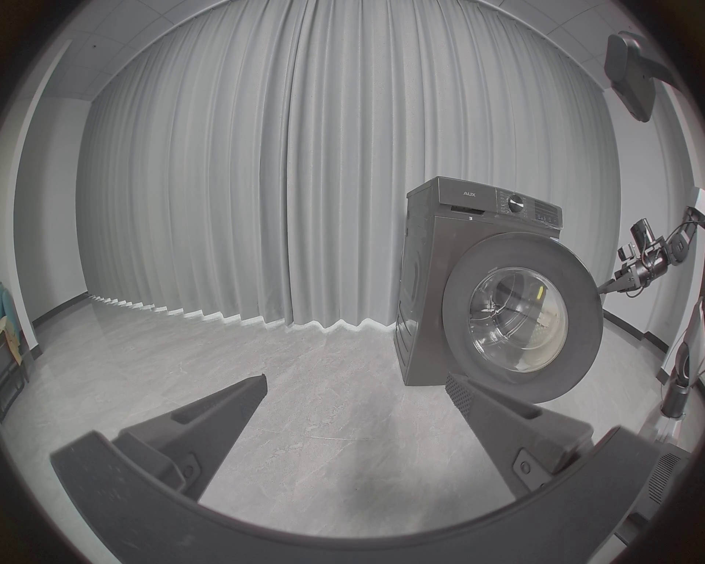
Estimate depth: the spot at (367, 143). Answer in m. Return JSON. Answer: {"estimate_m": 0.915}
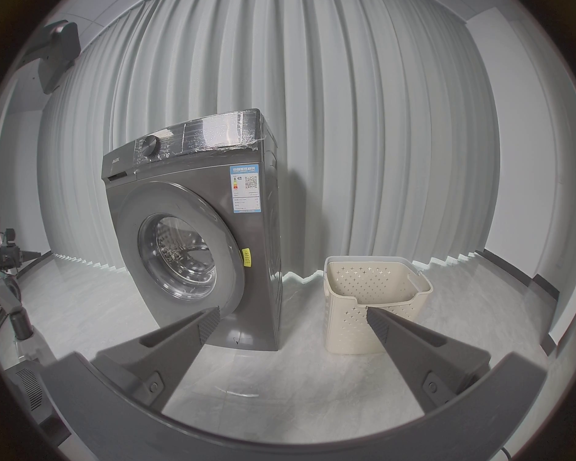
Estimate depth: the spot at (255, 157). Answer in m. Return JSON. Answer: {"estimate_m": 0.328}
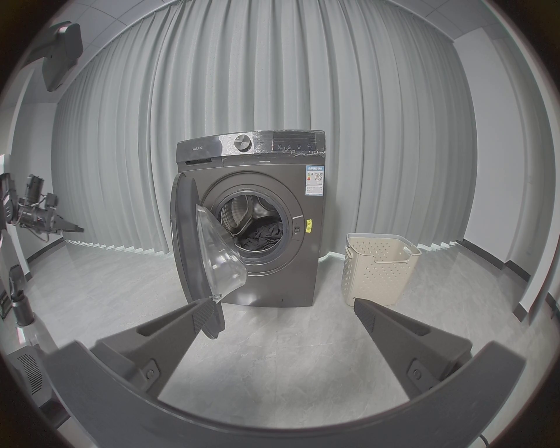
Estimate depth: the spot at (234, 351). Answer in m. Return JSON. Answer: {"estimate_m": 0.520}
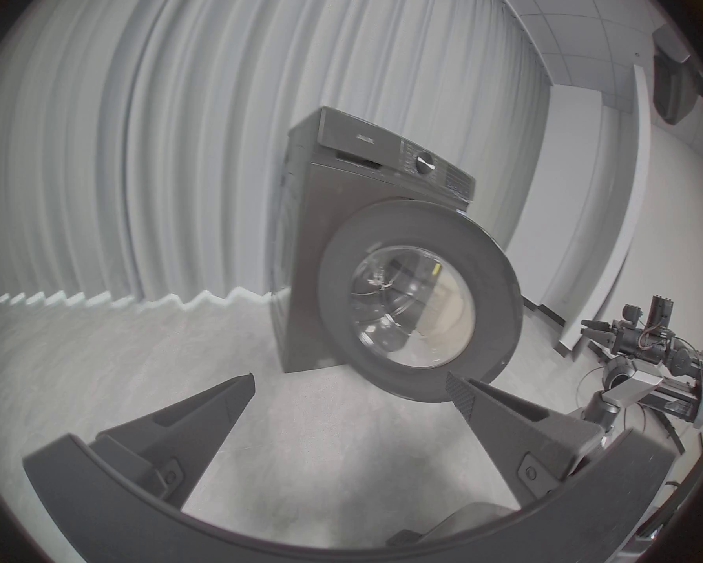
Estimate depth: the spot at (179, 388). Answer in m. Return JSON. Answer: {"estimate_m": 0.518}
